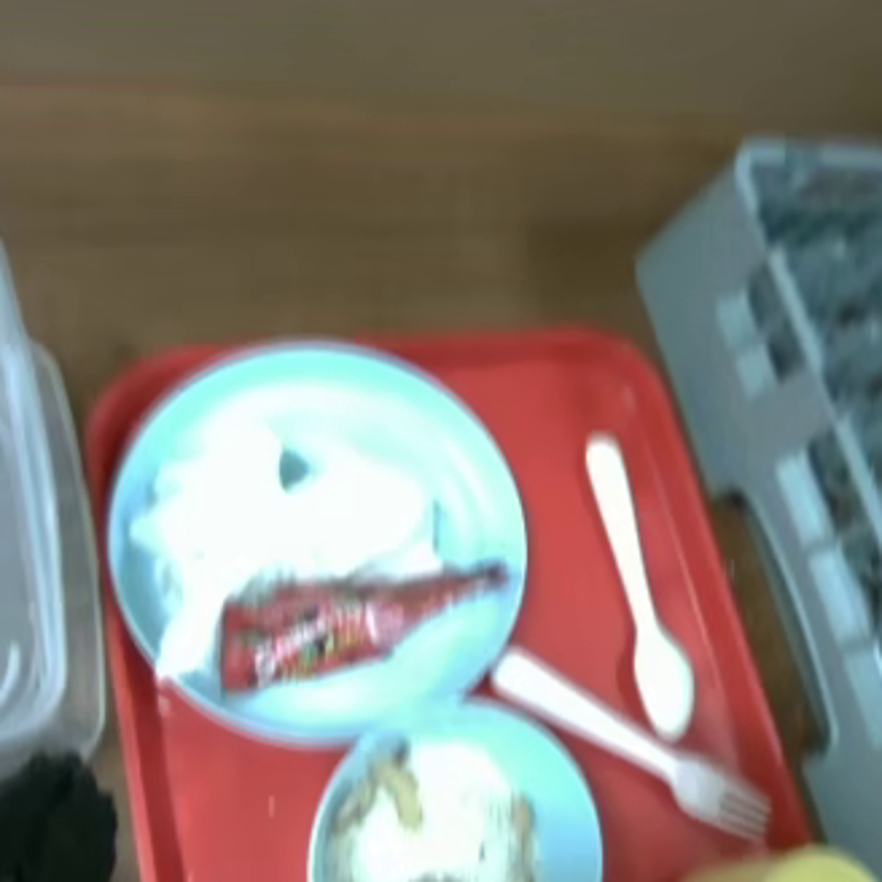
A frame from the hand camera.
The spoon at (662, 662) reaches the red tray at (555, 385) after moving, by the camera's directions, 2 inches left, 6 inches up and 2 inches forward.
With respect to the plate at (326, 391), the red tray at (555, 385) is positioned to the right in the frame.
Moving the plate at (326, 391) over to the small bowl at (536, 765) requires a horizontal shift in the frame to the right.
Looking at the image, the plate at (326, 391) is positioned relative to the spoon at (662, 662) in this vertical direction: up.
